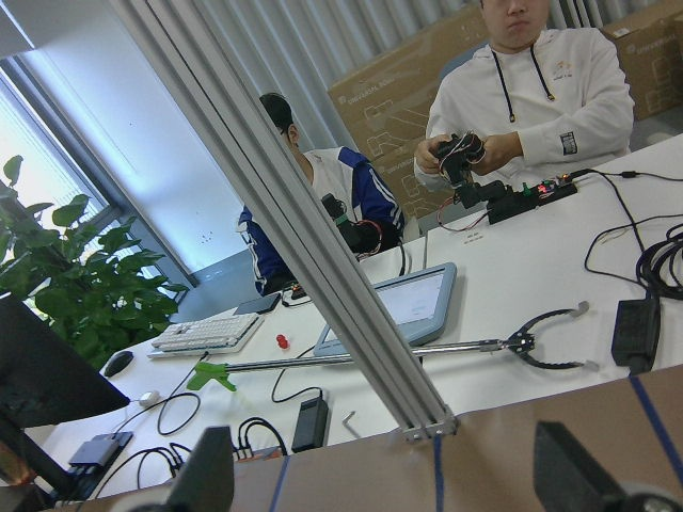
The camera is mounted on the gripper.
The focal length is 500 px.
**Say how far the point at (629, 330) is from the point at (58, 402). In millimetres, please. Reply in plain English.**
That's roughly 1097 millimeters.

**Which is further off, the point at (327, 283) or the point at (629, 330)? Reply in plain English.**
The point at (629, 330) lies farther out.

**How far does the point at (58, 402) lie from the point of view of this shot, in millimetres? Reply in plain English.**
The point at (58, 402) sits about 1065 millimeters away.

